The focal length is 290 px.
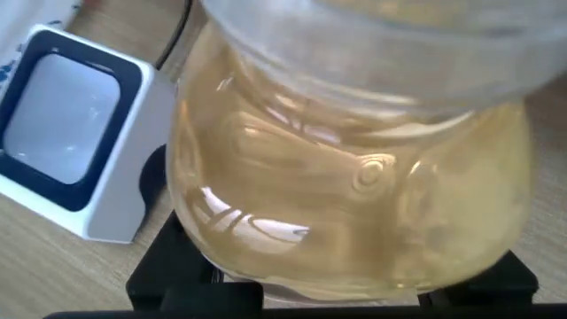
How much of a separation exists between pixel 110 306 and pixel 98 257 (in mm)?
35

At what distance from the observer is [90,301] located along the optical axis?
0.653ft

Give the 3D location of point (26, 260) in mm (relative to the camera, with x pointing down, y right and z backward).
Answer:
(75, -188, -211)

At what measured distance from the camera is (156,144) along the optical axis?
18.0 cm

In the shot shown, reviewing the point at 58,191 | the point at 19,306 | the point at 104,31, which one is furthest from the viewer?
the point at 104,31

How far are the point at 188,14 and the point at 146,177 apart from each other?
14.9 cm

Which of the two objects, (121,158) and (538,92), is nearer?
(121,158)

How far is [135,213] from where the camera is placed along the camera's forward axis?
0.624 feet

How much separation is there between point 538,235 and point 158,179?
25.7 cm

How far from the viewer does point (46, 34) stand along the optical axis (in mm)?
175

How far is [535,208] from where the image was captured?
0.637 feet

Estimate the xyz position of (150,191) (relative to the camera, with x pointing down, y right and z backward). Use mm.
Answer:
(23, -89, -196)

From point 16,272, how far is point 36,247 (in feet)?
0.068

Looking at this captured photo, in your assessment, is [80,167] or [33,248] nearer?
[80,167]

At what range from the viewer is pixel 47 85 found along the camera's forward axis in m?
0.172

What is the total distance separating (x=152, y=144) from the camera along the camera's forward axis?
0.587 feet

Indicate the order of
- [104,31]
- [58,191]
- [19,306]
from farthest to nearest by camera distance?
[104,31]
[19,306]
[58,191]

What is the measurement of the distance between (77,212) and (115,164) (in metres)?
0.032

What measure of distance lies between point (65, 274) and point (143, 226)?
2.55 inches

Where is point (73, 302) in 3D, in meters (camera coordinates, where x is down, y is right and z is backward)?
(0.101, -0.145, -0.200)

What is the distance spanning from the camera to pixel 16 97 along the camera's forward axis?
6.81 inches

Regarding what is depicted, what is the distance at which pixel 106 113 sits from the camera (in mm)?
162

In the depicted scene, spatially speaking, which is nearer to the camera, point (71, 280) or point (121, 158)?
point (121, 158)
